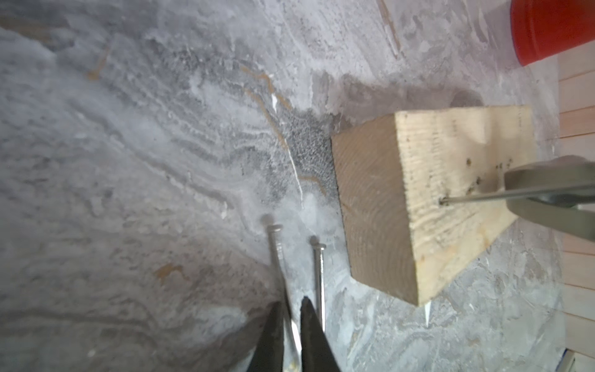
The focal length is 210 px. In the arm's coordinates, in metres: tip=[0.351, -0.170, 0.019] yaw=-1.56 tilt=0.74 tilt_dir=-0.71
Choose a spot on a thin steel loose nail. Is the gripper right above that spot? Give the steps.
Thin steel loose nail: at (278, 249)
Going straight down, the gripper lands at: (286, 303)
Gap right in the image ≈ -0.005 m
Gap up in the image ≈ 0.024 m
Image right, in the arm's axes = (cos(yaw), sin(yaw)) = (cos(-1.56), sin(-1.56)) = (0.011, -1.000)
Image up, in the arm's axes = (-sin(yaw), cos(yaw)) = (1.000, 0.011)
Move = gap right × image right + gap up × image up = -0.005 × (0.011, -1.000) + 0.024 × (1.000, 0.011) = (0.024, 0.005) m
New position = tip + move = (0.351, -0.170) + (0.024, 0.005) = (0.375, -0.165) m
Distance to move = √(0.024² + 0.005²) = 0.025 m
Lined up (within 0.02 m)? 0.025 ≥ 0.02, so no
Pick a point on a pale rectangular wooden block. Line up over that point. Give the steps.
Pale rectangular wooden block: at (380, 209)
Going straight down, the gripper lands at: (286, 303)
Gap right in the image ≈ 0.032 m
Gap up in the image ≈ 0.042 m
Image right, in the arm's axes = (cos(yaw), sin(yaw)) = (cos(-1.56), sin(-1.56)) = (0.011, -1.000)
Image up, in the arm's axes = (-sin(yaw), cos(yaw)) = (1.000, 0.011)
Move = gap right × image right + gap up × image up = 0.032 × (0.011, -1.000) + 0.042 × (1.000, 0.011) = (0.042, -0.032) m
New position = tip + move = (0.351, -0.170) + (0.042, -0.032) = (0.393, -0.202) m
Distance to move = √(0.042² + (-0.032)²) = 0.053 m
Lined up already (within 0.02 m)? 0.053 ≥ 0.02, so no
